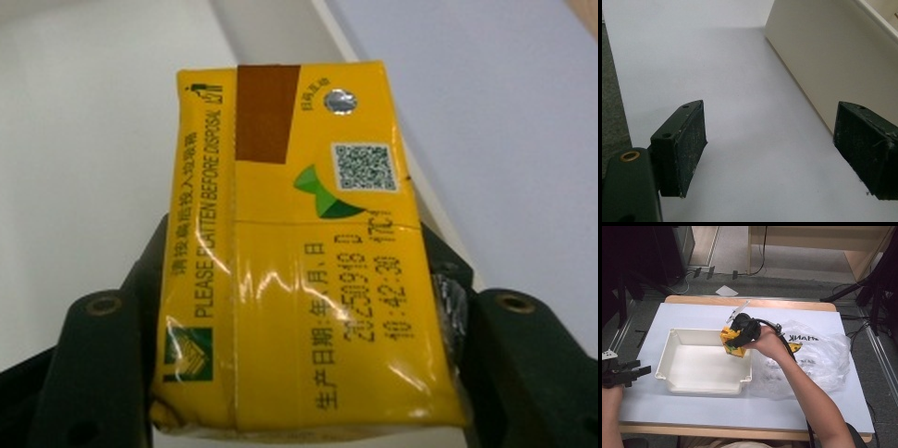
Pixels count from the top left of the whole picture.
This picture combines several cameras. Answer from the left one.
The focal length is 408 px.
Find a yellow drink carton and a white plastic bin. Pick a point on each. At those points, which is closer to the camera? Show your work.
Yellow drink carton: pixel (298, 253), depth ≈ 7.3 cm
White plastic bin: pixel (44, 141), depth ≈ 22.5 cm
Depths: 7.3 < 22.5
Closer: yellow drink carton
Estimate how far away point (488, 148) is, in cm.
23.3
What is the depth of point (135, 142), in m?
0.225
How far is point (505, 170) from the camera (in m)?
0.228
